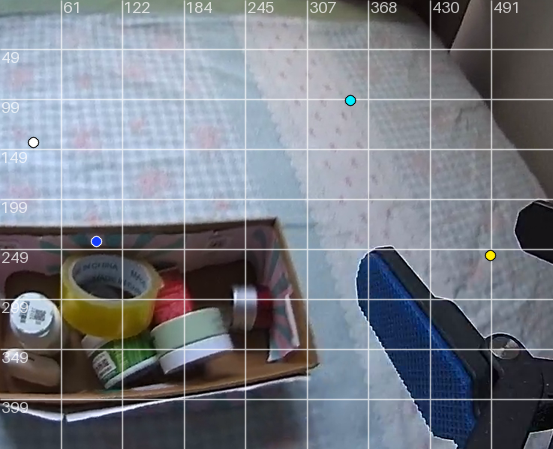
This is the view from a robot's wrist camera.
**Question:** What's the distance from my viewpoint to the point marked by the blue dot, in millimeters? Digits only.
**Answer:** 441

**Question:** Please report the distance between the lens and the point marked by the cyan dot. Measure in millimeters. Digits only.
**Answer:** 761

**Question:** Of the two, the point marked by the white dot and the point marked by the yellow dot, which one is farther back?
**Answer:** point marked by the yellow dot

